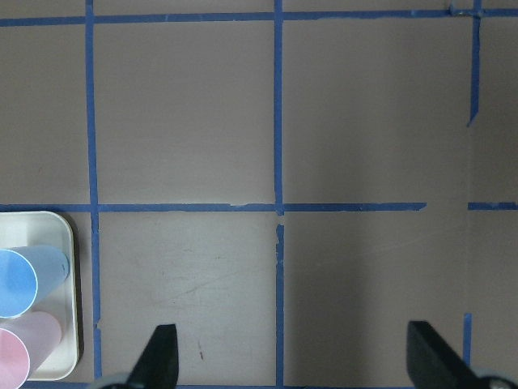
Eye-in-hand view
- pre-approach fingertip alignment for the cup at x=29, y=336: 28 centimetres to the left and 13 centimetres down
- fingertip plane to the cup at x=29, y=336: 26 centimetres
